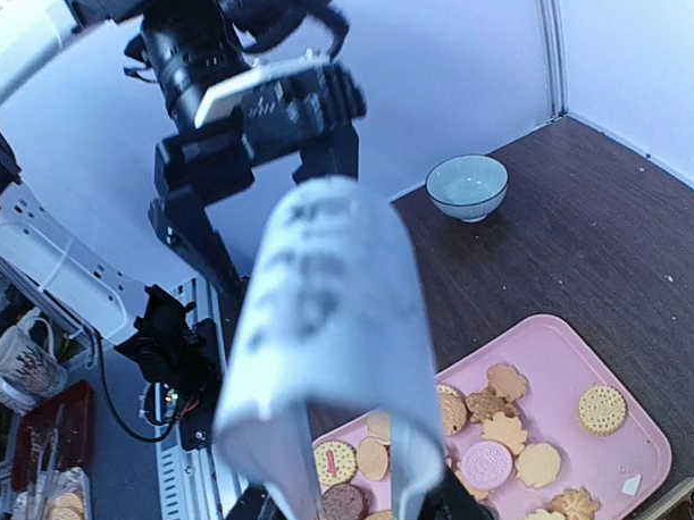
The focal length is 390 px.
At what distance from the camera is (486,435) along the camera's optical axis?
304 millimetres

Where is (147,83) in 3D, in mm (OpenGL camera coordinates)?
(-268, 236, -432)

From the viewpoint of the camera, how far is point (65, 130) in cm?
42.2

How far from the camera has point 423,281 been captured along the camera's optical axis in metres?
0.47

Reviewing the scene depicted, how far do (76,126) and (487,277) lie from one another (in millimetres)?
586

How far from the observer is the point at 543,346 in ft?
1.15

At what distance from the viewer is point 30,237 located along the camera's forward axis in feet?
0.89

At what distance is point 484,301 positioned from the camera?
421mm

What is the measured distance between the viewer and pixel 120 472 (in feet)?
1.33

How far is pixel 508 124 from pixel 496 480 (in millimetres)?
604

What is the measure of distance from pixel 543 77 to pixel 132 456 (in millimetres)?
918

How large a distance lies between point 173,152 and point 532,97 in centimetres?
67.6

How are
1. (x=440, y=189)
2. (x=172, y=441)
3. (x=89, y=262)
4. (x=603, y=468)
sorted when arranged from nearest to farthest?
(x=603, y=468)
(x=89, y=262)
(x=172, y=441)
(x=440, y=189)

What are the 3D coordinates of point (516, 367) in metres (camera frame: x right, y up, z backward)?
(0.168, -0.107, -0.349)

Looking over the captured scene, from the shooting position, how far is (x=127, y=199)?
520 millimetres

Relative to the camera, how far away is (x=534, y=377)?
33.5 centimetres

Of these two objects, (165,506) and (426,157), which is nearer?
(165,506)

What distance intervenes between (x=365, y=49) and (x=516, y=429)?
20.04 inches

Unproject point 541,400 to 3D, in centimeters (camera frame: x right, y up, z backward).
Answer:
(18.4, -13.3, -31.7)

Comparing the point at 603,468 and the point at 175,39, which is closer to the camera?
the point at 175,39

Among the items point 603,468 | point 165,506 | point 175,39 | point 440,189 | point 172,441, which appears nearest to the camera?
point 175,39

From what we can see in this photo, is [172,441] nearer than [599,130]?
Yes

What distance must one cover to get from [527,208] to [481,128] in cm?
21.8
